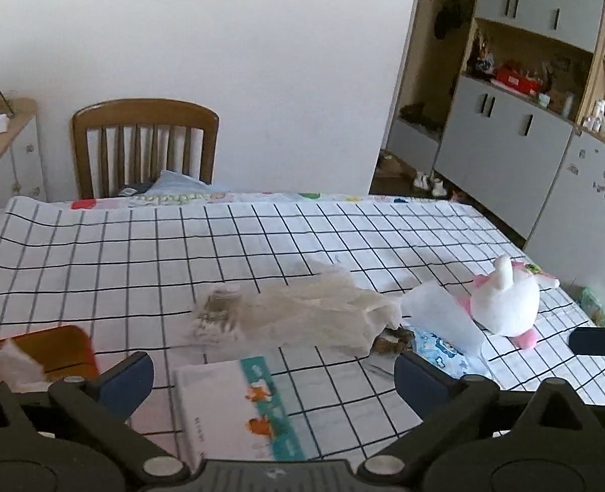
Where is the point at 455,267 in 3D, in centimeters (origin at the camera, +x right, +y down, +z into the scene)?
(24.7, 3.2, 57.3)

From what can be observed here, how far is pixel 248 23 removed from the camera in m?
1.040

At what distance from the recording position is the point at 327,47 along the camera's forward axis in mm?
1188

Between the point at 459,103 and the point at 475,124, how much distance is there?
0.225 m

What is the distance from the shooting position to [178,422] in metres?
0.282

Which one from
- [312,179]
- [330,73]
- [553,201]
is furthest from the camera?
[553,201]

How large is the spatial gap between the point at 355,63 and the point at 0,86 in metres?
1.209

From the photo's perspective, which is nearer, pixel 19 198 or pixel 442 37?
pixel 19 198

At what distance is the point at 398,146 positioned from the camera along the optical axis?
123.37 inches

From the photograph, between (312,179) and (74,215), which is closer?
(74,215)

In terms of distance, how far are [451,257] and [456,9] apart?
296.0 centimetres

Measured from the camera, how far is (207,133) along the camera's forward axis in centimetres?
103.5

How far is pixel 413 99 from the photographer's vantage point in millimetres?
3091

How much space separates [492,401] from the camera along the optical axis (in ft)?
0.264

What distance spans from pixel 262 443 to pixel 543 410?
0.791ft

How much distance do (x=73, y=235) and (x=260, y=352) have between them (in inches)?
12.32

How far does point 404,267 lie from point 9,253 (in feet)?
1.825

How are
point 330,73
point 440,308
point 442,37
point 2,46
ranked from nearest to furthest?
point 440,308 < point 2,46 < point 330,73 < point 442,37

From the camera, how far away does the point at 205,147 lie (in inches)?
41.65

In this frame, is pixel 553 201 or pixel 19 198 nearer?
pixel 19 198

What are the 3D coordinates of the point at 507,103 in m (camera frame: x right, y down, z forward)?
(1.343, -0.929, 2.068)

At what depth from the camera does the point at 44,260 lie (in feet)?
1.329

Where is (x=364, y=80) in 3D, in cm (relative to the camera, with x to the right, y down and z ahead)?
(24.1, -62.2, 131.6)
